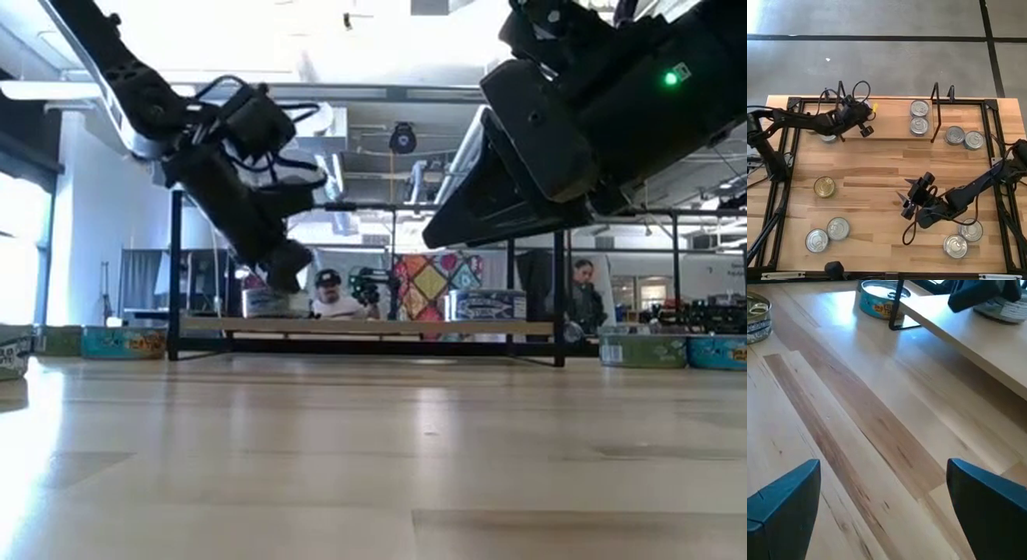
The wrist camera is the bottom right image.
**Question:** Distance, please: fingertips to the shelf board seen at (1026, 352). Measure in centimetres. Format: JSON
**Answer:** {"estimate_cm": 30.9}

